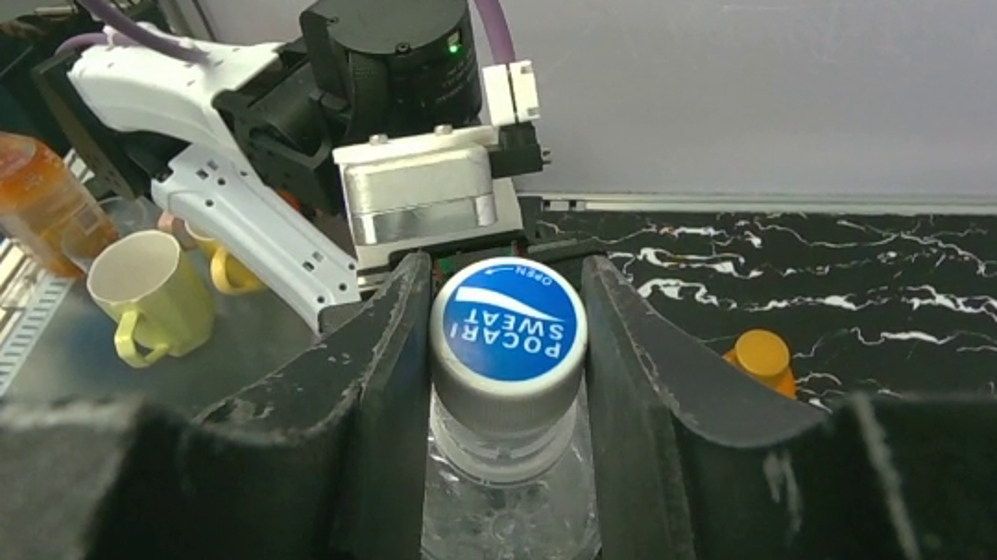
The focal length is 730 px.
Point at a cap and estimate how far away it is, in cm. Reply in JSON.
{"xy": [506, 318], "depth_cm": 12.2}
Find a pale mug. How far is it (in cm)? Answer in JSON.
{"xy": [141, 281], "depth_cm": 65.6}
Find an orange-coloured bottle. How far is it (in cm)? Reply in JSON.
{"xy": [19, 183], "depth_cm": 70.5}
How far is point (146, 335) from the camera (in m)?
0.65
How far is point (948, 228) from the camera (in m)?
0.73
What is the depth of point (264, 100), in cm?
36.3
